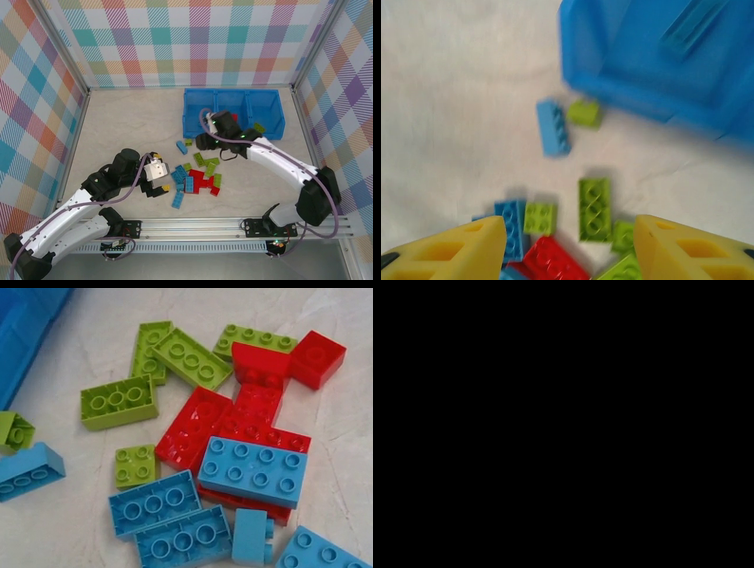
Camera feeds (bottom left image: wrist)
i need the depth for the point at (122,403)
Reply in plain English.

Along the camera's viewing axis, the point at (122,403) is 30.5 centimeters out.

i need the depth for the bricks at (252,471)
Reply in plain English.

Along the camera's viewing axis, the bricks at (252,471) is 23.4 centimeters out.

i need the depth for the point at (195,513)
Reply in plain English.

Along the camera's viewing axis, the point at (195,513) is 24.6 centimeters out.

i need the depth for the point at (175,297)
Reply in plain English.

Along the camera's viewing axis, the point at (175,297) is 37.9 centimeters out.

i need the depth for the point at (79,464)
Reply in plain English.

Along the camera's viewing axis, the point at (79,464) is 31.2 centimeters out.

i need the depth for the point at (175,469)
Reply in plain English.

Along the camera's viewing axis, the point at (175,469) is 28.7 centimeters out.

